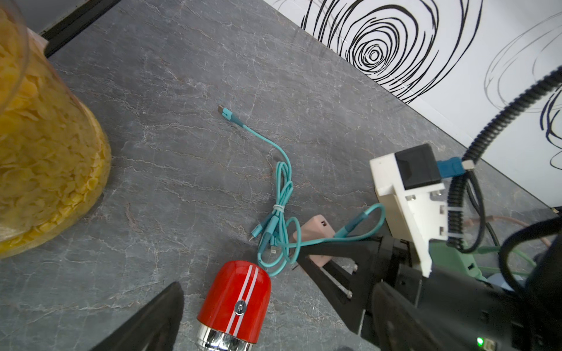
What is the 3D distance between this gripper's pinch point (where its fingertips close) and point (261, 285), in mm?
101

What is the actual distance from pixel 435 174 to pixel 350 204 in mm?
153

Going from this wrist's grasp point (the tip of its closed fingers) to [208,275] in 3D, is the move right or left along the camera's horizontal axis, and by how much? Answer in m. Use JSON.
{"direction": "left", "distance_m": 0.070}

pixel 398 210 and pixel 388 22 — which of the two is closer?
pixel 398 210

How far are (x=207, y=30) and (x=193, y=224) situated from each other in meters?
0.263

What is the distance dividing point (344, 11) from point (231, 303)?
1.569ft

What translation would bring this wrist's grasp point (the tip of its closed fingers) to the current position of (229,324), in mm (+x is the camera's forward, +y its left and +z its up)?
(66, 41, -63)

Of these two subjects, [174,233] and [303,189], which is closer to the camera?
[174,233]

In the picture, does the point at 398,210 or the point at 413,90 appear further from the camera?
the point at 413,90

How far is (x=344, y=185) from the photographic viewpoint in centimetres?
29.9

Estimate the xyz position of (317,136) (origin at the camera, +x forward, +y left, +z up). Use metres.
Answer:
(0.309, -0.061, 0.061)

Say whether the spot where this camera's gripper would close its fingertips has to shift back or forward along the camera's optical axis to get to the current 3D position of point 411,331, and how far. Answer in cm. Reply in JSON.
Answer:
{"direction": "back", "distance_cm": 2.7}

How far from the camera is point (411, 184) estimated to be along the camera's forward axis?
0.151m

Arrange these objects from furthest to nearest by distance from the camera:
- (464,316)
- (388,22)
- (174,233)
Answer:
(388,22), (174,233), (464,316)

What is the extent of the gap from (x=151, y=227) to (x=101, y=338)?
0.083 m

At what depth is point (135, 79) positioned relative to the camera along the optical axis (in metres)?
0.227

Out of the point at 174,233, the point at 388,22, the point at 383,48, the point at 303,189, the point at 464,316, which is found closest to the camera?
the point at 464,316

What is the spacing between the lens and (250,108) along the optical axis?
0.276m

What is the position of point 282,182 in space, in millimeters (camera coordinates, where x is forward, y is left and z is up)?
(256, -5, -7)

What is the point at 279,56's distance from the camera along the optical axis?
33.1cm

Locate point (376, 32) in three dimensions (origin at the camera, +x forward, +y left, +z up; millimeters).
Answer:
(387, -194, 269)

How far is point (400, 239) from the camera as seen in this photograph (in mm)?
159

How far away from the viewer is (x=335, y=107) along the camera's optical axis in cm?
34.5

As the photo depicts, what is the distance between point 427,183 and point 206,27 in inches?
13.23

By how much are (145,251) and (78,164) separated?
86mm

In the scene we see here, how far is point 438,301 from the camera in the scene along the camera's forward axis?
0.135 metres

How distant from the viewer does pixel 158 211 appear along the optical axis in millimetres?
196
